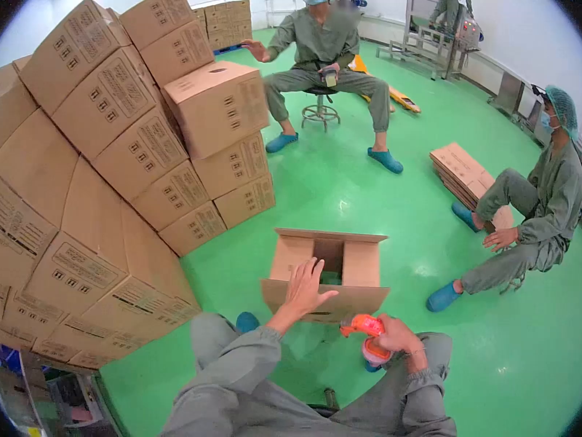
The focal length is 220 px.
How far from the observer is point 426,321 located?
849 mm

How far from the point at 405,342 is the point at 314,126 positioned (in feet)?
5.90

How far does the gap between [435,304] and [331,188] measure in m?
0.95

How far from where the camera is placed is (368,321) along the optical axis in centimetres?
48.0

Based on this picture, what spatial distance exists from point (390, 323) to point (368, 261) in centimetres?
29.4

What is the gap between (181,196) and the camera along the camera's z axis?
2.910 feet

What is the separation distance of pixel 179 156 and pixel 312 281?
655mm

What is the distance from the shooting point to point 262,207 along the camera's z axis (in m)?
1.25

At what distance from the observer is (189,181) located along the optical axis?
2.836 ft

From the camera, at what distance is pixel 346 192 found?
141.3cm

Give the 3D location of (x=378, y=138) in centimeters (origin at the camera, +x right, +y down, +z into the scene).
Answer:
(63.5, -57.8, 146.0)

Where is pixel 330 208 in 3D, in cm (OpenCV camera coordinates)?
(23.3, -6.2, 132.3)

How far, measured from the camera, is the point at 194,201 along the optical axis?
947 mm

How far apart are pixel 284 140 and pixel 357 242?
113.6cm

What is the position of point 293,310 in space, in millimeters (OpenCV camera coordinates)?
(6, 206, 475)

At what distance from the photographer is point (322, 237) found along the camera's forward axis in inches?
30.72

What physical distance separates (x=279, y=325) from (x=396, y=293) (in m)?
0.75

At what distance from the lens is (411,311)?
2.919 ft
